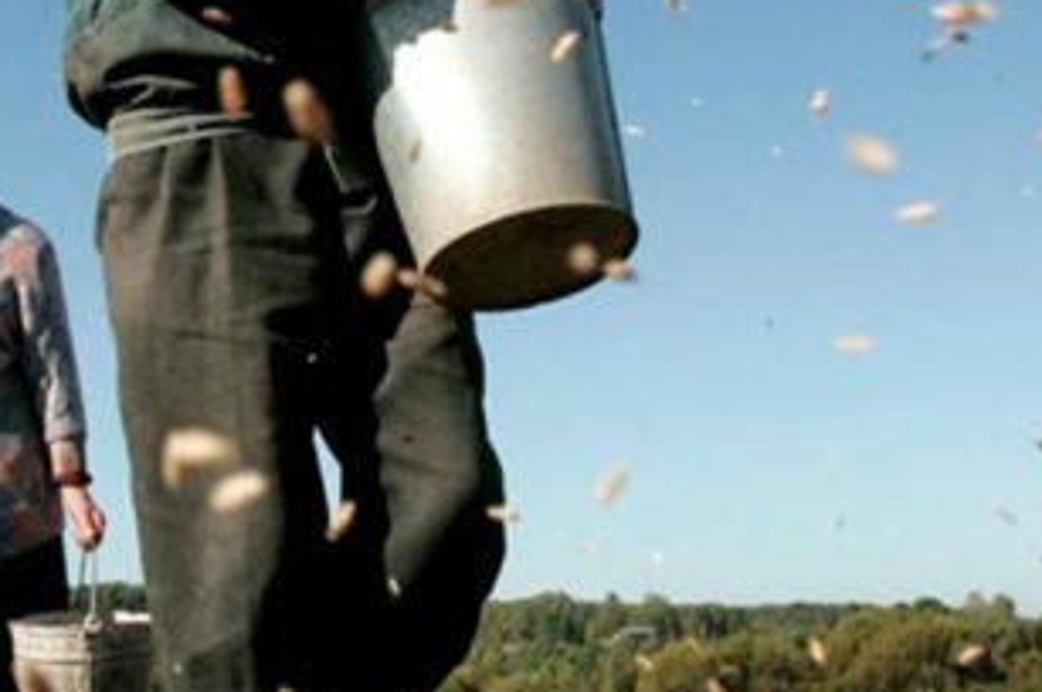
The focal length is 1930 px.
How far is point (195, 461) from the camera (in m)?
2.96
